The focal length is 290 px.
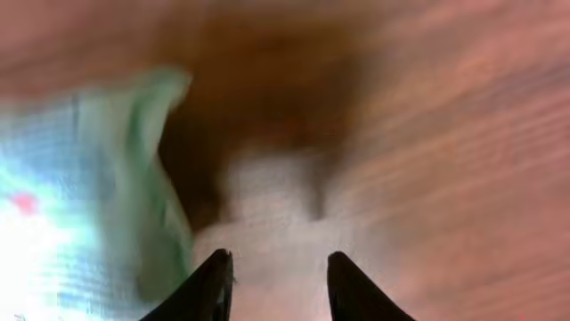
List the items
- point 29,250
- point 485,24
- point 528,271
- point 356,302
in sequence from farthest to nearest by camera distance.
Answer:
point 528,271 → point 29,250 → point 485,24 → point 356,302

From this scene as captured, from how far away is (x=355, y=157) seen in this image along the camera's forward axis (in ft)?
0.324

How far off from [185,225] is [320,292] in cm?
6.5

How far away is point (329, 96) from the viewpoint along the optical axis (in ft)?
0.294

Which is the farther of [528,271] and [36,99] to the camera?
[528,271]

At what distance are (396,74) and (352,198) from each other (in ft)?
0.148

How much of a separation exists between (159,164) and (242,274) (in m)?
0.057

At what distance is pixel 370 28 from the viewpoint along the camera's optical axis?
8.1cm

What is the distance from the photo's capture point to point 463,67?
8.7 cm

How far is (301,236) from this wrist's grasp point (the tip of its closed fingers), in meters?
0.020

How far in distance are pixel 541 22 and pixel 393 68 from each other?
1.71 inches

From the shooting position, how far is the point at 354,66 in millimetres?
86

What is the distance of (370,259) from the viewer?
4.69 inches

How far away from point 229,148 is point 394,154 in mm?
56

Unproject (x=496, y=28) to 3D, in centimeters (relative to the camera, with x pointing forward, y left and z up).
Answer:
(8.3, -6.2, 3.8)

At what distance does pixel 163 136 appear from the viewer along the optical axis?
0.303ft

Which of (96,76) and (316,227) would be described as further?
(316,227)

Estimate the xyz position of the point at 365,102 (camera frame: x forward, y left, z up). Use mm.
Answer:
(91, -26, 18)

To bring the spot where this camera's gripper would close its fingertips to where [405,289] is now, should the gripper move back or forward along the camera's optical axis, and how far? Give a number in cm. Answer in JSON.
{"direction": "forward", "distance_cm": 3.3}

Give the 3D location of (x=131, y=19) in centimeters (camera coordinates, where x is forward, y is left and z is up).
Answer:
(7.8, 4.1, 3.8)

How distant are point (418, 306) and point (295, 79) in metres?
0.119

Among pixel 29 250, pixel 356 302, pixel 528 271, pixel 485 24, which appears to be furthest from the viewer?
pixel 528 271

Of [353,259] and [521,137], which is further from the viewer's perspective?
[353,259]

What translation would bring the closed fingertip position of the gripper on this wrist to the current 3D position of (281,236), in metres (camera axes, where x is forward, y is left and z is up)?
(0.017, 0.000, 0.005)

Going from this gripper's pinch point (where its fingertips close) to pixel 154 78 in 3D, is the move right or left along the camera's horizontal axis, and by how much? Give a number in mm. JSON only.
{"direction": "left", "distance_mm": 37}

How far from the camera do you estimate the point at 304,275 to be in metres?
0.122

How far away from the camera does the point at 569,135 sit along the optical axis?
99mm
